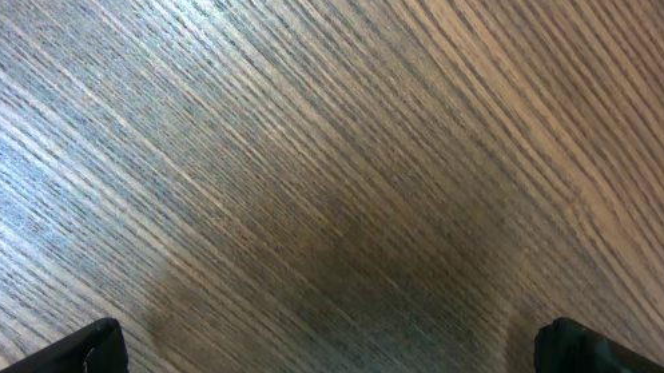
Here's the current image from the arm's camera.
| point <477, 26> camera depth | 4 in |
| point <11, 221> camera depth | 4 in |
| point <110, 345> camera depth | 4 in |
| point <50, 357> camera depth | 3 in |
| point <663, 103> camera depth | 4 in |
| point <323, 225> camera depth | 4 in |
